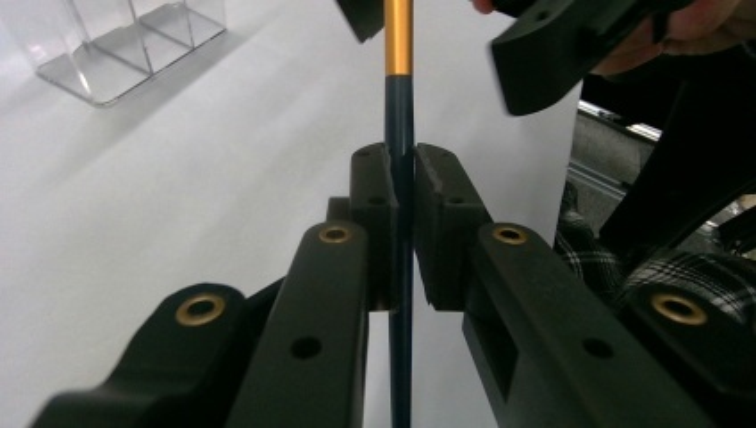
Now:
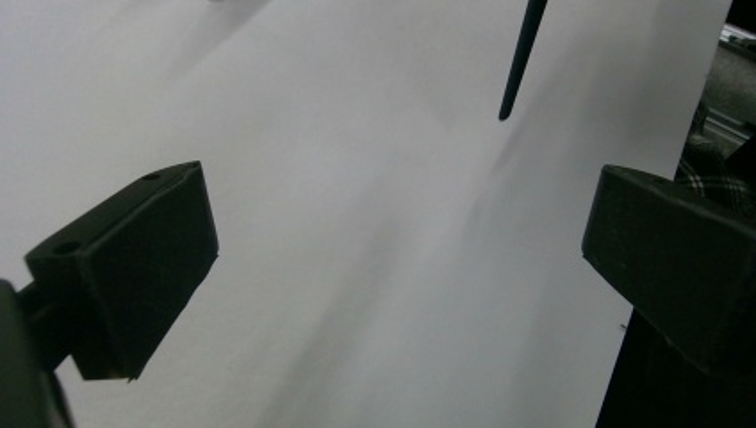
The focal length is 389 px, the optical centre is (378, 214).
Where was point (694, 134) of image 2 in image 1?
[569, 211]
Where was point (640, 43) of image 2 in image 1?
[512, 138]
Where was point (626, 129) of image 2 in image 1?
[506, 217]
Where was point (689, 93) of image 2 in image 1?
[555, 181]
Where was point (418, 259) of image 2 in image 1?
hidden
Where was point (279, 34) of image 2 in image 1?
[168, 140]
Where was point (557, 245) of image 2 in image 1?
[450, 339]
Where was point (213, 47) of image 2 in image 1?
[93, 155]
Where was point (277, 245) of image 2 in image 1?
hidden
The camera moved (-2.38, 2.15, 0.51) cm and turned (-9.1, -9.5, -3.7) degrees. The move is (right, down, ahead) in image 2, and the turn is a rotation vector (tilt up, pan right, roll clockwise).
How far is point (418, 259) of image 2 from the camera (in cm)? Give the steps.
Match in image 1: hidden, so can't triangulate
Depth ≈ 19.2 cm
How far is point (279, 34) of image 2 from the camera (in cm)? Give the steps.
Match in image 1: (168, 140)
Lens distortion: small
With the camera's turn undone = (168, 140) rotated by (9.1, 9.5, 3.7) degrees = (245, 70)
Disparity in y = 70 − 34 = 36 px
Pixels from centre = 70 − 214 = -144 px
Depth = (focal length × move down − pixels from centre × move ahead) ÷ disparity = (389 × 2.15 − (-144) × 0.51) ÷ 36 = (836.35 − (-73.44)) ÷ 36 = 909.79 ÷ 36 = 25.3 cm
